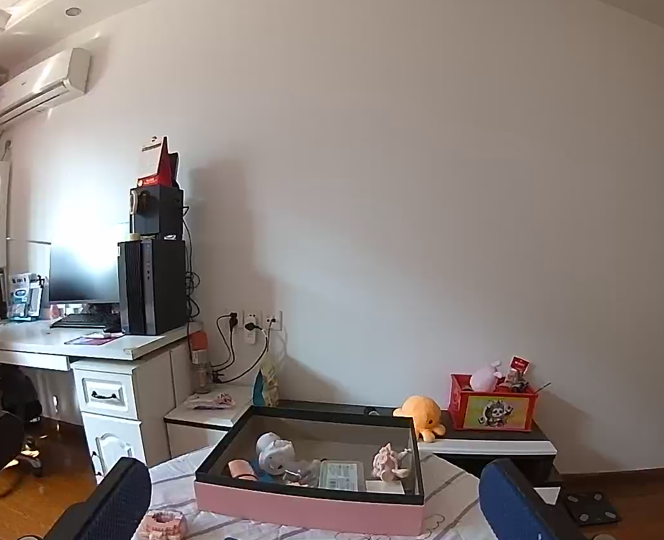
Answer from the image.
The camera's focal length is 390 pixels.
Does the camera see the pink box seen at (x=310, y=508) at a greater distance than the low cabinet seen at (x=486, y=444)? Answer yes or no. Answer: No.
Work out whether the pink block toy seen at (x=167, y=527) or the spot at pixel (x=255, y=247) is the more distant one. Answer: The spot at pixel (x=255, y=247).
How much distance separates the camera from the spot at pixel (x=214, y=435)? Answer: 1.29m.
